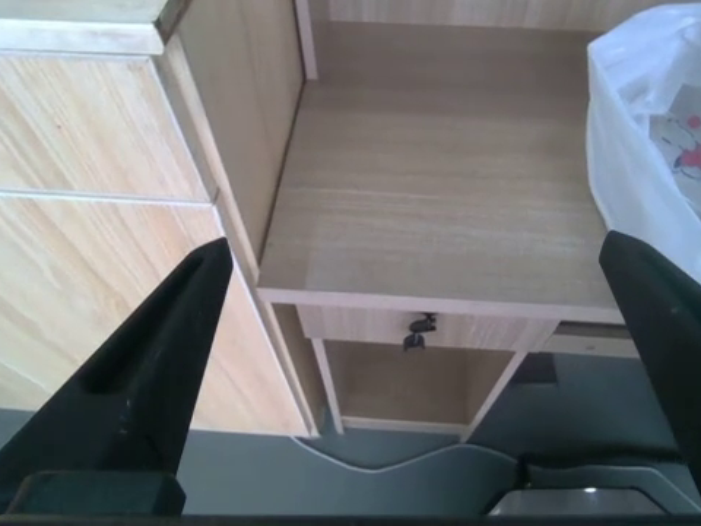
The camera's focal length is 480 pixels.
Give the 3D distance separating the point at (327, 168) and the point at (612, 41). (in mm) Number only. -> 340
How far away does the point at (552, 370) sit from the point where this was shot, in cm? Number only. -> 115.4
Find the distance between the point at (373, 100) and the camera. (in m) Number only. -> 0.633
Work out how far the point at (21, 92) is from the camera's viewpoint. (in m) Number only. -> 0.322
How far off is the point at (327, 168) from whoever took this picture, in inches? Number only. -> 22.3
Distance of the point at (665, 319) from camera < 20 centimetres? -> yes
